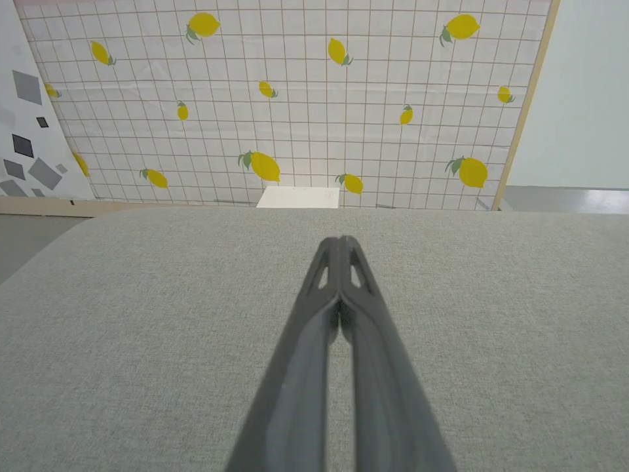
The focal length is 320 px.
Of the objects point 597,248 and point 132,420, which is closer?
point 132,420

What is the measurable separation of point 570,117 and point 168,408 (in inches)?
49.25

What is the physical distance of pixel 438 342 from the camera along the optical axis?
253mm

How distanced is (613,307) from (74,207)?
139.7 cm

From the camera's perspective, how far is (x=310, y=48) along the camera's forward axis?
0.757 metres

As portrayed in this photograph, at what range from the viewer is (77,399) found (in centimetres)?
23.5

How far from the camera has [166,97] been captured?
861mm

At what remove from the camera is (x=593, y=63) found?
0.849 metres

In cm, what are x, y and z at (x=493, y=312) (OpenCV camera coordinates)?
(15.5, 6.7, 27.5)

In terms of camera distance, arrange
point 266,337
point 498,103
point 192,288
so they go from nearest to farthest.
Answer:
point 266,337 → point 192,288 → point 498,103

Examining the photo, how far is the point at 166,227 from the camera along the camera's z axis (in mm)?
427

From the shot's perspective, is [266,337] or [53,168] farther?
[53,168]

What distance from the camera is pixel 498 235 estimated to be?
14.61 inches

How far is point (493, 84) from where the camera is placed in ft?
2.489

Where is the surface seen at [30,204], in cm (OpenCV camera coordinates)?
(-99.7, -11.2, 113.1)

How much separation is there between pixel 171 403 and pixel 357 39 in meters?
0.797

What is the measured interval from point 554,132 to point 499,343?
3.417ft

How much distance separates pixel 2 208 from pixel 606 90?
2.051 metres

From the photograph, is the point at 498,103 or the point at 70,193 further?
the point at 70,193

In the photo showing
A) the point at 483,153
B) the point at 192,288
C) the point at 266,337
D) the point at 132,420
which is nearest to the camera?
the point at 132,420

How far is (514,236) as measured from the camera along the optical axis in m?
0.368

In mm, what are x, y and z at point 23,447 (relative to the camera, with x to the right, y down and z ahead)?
(-191, 139, 209)

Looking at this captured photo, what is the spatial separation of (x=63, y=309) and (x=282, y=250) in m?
0.218
